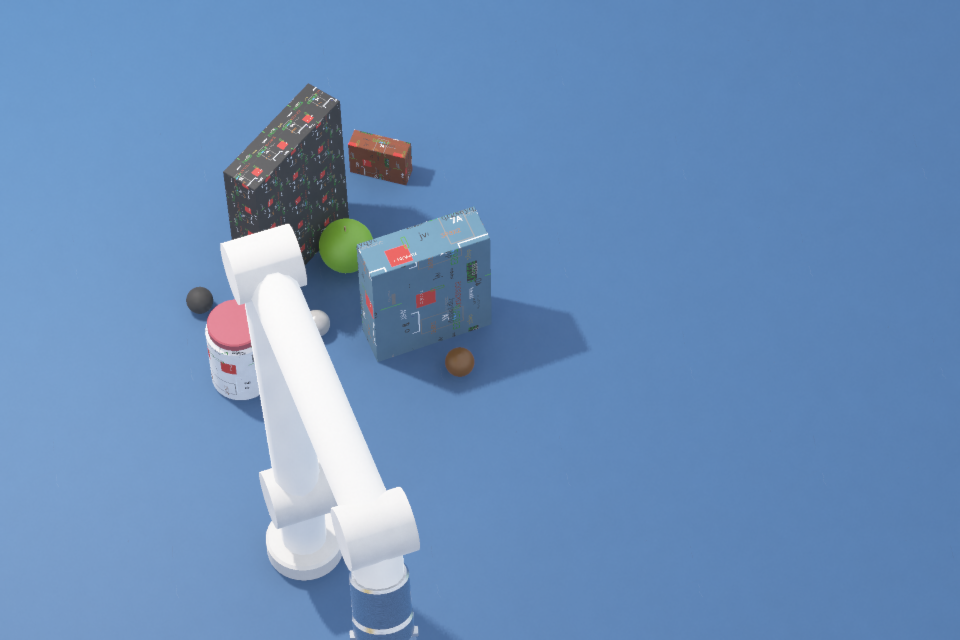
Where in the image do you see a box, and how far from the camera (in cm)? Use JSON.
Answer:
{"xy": [292, 173], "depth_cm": 462.8}

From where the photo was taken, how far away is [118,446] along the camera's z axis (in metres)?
4.64

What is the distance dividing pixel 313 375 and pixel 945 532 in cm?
103.7

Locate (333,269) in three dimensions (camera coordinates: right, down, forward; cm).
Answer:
(-21.6, -7.4, 478.9)

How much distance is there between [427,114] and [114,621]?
983 mm

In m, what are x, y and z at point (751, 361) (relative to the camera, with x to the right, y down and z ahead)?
(0.394, 0.060, 4.715)

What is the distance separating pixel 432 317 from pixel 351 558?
31.69 inches

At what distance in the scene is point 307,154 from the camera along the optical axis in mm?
4639

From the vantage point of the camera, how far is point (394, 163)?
4.87 m

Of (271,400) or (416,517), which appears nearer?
(271,400)

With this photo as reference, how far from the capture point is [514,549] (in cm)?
453.9

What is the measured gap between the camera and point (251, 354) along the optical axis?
4596mm

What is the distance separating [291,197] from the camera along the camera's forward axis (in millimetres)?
4665

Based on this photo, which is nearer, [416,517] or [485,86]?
[416,517]

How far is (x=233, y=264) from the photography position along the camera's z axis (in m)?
4.04

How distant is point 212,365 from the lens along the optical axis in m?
4.64

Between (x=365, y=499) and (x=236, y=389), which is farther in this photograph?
(x=236, y=389)

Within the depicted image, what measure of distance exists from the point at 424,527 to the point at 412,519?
0.61 m

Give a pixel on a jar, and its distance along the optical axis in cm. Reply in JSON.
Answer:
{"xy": [231, 352], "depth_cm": 458.7}
